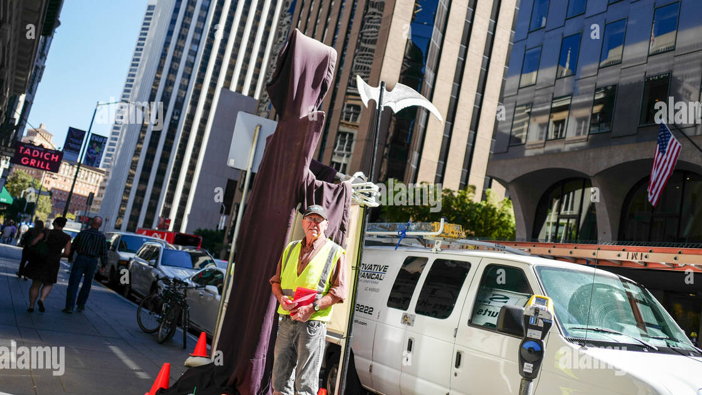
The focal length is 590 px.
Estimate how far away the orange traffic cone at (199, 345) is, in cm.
834.4
